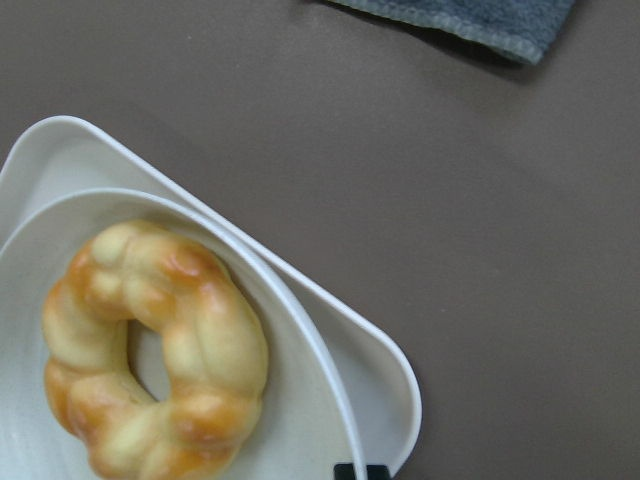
Is the point at x=464, y=455 at less than 300 mm from the camera?
1: Yes
2: No
1
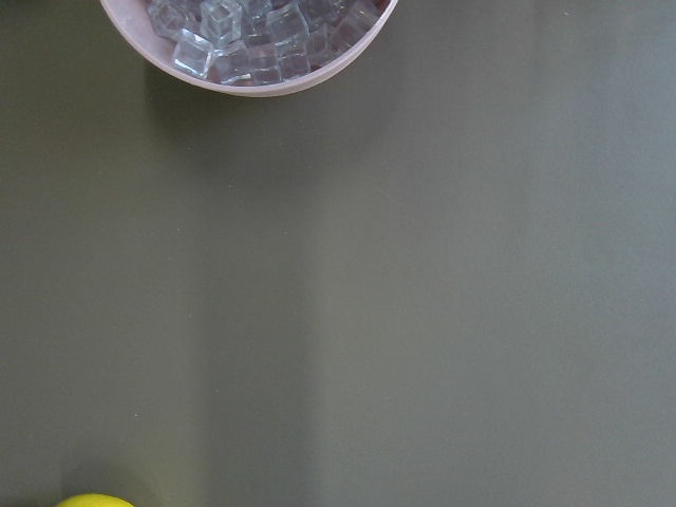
Is the point at x=125, y=251 at less than 800 mm from the camera?
1: Yes
2: No
1
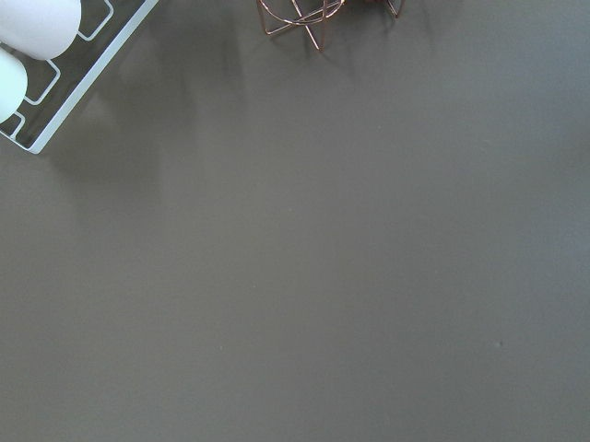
Is the point at x=404, y=367 at less than 530 mm from the camera?
1: No
2: Yes
2
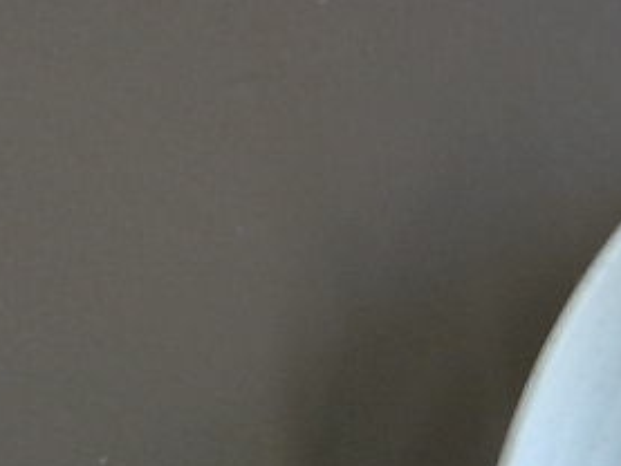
Is the point at x=14, y=404 at less than 400 mm from the camera?
1: Yes
2: No
1
